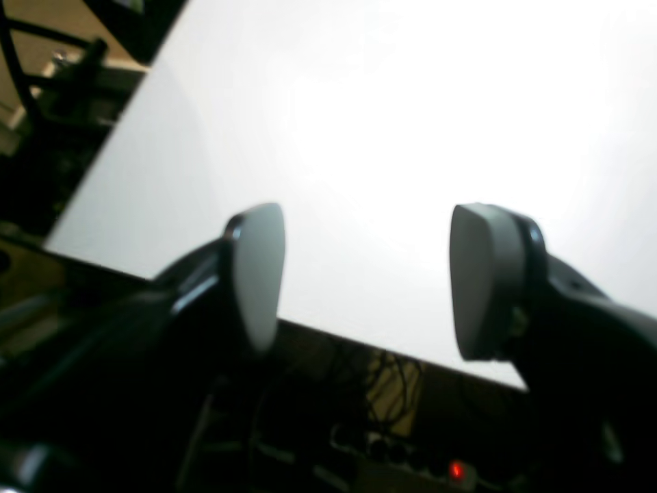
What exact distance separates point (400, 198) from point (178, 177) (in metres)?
0.180

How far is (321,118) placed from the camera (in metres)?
0.296

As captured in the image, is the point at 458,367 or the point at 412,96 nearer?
the point at 458,367

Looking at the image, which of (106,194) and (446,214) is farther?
(106,194)

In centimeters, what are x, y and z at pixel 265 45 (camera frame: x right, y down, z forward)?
(-5.6, -18.2, 34.7)

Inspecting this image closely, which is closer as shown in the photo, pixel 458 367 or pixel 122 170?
pixel 458 367

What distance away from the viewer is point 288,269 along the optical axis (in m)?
0.252

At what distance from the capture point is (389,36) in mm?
311

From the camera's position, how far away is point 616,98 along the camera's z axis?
23.4 cm

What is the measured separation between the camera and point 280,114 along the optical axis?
1.013 ft

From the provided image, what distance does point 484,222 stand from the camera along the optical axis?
0.083 meters

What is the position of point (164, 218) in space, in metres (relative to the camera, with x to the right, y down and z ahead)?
(-0.123, -0.021, 0.299)

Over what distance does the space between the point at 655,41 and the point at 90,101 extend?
1293mm

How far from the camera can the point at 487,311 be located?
79 mm

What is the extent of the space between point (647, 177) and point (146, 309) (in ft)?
0.900

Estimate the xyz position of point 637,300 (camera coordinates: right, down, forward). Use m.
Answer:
(0.171, 0.030, 0.187)

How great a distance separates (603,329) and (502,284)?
0.067 feet

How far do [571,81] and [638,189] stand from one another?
0.094 metres

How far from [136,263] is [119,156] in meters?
0.110

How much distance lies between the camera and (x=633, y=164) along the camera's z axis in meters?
0.214

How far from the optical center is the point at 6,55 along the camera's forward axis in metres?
0.992
